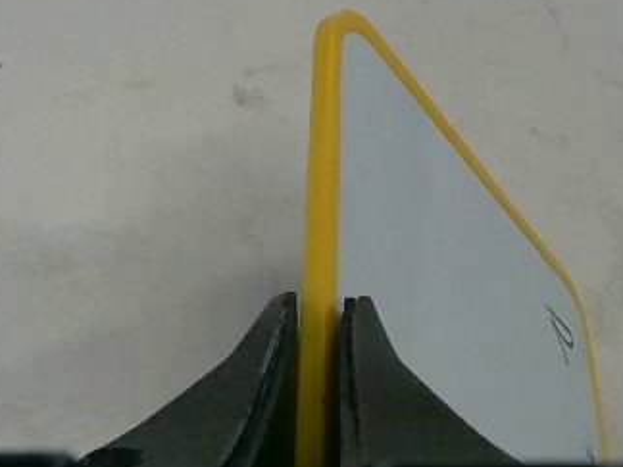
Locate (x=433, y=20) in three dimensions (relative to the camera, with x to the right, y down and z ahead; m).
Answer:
(0.070, -0.122, 0.428)

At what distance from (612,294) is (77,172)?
0.851 ft

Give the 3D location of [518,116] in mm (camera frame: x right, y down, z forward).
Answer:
(115, -65, 413)

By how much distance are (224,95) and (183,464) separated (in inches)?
11.58

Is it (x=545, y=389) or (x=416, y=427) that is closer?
(x=416, y=427)

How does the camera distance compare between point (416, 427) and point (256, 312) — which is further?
point (256, 312)

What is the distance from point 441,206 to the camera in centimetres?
21.0

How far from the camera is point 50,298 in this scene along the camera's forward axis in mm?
282

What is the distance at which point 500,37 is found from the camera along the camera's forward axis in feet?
1.447

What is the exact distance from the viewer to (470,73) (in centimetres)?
41.6

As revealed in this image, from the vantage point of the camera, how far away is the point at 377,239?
0.555 feet

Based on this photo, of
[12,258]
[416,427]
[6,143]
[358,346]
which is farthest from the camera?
[6,143]

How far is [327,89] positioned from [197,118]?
0.182 metres

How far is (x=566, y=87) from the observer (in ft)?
1.439

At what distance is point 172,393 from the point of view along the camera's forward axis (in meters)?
0.280

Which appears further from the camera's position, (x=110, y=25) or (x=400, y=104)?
(x=110, y=25)

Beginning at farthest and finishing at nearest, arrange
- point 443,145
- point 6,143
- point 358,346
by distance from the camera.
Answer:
point 6,143 > point 443,145 > point 358,346

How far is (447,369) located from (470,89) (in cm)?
25.7

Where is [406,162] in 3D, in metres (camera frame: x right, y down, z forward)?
(0.025, -0.019, 0.196)

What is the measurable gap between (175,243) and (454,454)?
244mm

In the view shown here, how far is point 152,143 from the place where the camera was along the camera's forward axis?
32.8 cm

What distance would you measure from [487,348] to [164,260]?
0.142 m

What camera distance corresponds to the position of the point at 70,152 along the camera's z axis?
31.2 centimetres
